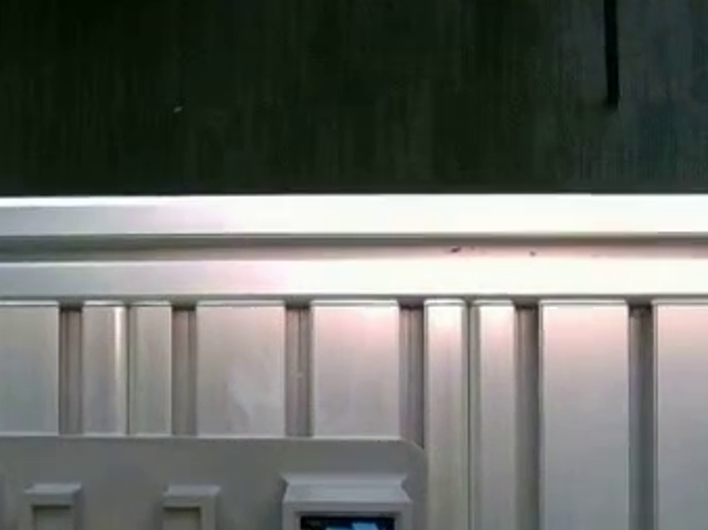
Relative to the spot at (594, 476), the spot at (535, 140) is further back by 86.7 centimeters.
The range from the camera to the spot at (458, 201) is 29.2 centimeters.
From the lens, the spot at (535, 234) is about 29.2 centimeters away.
